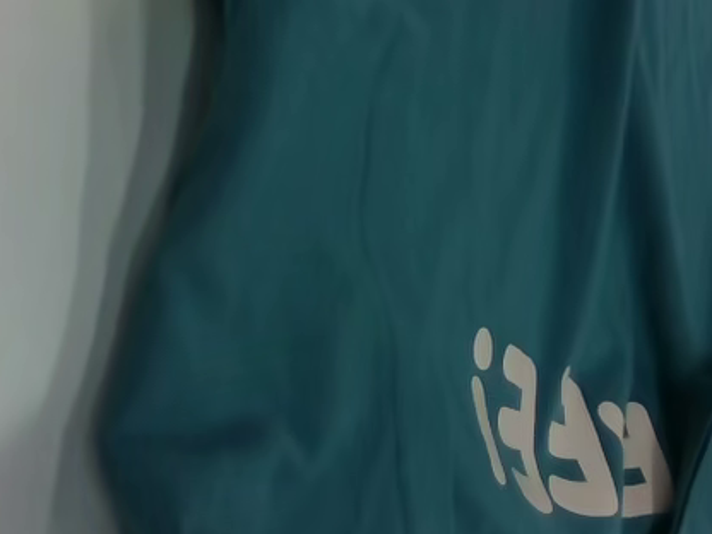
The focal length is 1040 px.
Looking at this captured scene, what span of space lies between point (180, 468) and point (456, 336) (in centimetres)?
13.7

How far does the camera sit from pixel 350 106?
24.1 centimetres

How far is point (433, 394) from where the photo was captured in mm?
284

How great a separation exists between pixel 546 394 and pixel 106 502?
0.709ft

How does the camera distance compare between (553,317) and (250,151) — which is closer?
(250,151)

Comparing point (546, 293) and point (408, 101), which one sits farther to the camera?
point (546, 293)

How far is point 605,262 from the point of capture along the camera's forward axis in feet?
1.395

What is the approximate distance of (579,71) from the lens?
41.4 cm

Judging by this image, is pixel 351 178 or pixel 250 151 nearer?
pixel 250 151

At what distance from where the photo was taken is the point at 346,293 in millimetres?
247

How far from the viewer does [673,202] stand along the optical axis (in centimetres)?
46.5

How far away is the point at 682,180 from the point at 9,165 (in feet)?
1.367

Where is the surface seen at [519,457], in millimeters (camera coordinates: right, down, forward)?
(53, 63, 345)

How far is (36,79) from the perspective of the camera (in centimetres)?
18.2

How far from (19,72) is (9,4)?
0.038 feet

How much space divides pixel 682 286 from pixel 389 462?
0.246 m

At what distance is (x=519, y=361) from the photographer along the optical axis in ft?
1.165

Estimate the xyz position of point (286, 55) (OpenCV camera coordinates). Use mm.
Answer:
(-14, -43, 214)

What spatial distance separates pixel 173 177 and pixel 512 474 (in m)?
0.170

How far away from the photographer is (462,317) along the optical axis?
31.9 cm

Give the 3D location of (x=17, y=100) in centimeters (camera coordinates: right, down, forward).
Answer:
(-5.8, -2.9, 17.8)

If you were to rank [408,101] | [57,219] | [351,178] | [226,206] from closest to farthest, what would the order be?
1. [57,219]
2. [226,206]
3. [351,178]
4. [408,101]

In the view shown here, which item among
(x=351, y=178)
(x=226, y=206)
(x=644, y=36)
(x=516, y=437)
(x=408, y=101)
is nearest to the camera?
(x=226, y=206)
